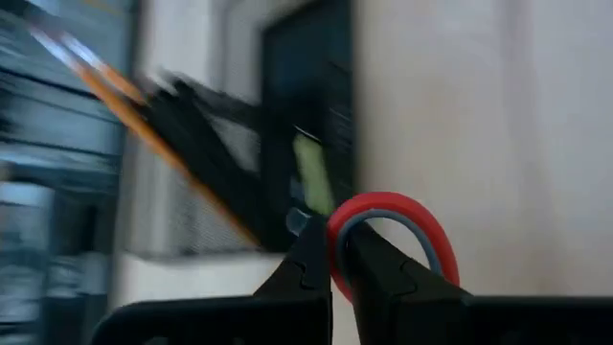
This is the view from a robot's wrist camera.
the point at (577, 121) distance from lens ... 0.137 m
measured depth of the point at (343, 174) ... 0.206 m
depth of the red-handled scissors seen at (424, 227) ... 0.097 m
